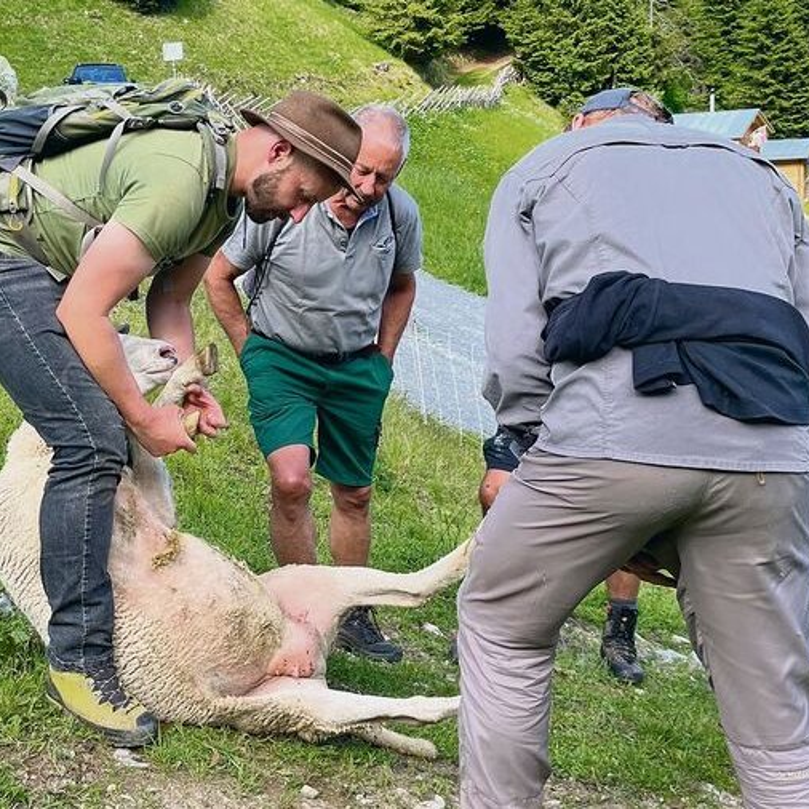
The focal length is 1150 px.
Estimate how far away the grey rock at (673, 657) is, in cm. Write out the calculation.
Edge pixels: (643, 655), (702, 666)
Real span ~ 32.3 cm
Apparent span = sqrt((702 - 643)**2 + (666 - 655)**2) = 60 px
Distance from the camera = focal length * real span / apparent span = 1150 * 32.3 / 60 = 619.1 cm
